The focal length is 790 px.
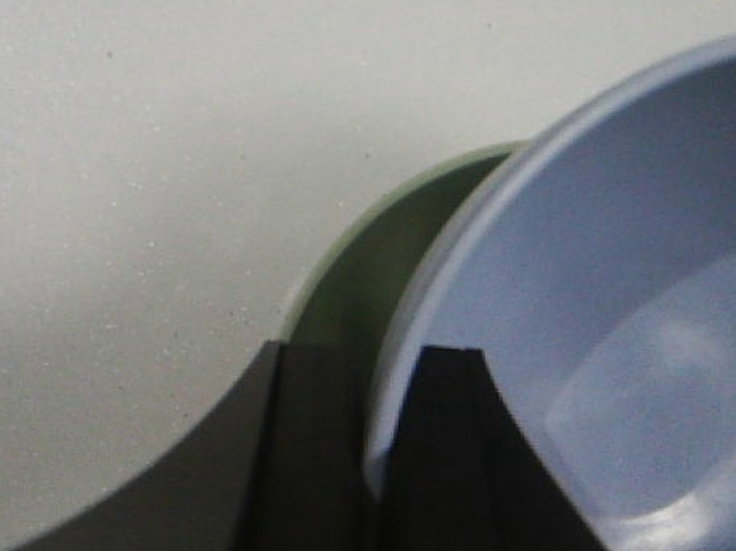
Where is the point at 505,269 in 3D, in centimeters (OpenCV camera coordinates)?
(2.5, -0.1, 14.3)

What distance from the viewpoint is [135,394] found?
8.64 inches

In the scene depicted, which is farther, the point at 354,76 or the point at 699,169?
the point at 354,76

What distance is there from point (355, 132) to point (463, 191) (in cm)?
5.4

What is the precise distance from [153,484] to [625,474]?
119mm

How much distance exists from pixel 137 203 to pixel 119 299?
0.090 feet

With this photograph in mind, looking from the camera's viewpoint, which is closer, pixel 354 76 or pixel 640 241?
pixel 640 241

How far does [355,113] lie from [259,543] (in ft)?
0.562

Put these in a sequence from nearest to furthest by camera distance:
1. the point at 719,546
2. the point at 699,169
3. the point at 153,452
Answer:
the point at 699,169 → the point at 719,546 → the point at 153,452

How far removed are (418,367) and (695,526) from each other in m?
0.093

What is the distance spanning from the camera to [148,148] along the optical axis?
0.223m

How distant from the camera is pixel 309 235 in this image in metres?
0.226

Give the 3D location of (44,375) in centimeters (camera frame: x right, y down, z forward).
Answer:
(-8.8, 2.7, 21.7)

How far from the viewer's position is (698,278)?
0.532ft

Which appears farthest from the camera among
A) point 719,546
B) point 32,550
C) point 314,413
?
point 719,546

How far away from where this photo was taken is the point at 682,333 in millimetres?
165

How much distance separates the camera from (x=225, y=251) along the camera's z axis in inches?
8.81

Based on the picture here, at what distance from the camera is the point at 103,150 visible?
0.729ft

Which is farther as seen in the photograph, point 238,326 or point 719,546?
point 238,326

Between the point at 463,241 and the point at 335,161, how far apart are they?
105 mm

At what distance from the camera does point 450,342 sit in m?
0.145

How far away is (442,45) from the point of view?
23.5 cm

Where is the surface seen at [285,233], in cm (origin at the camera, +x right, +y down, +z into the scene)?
(-2.4, -1.2, 22.6)
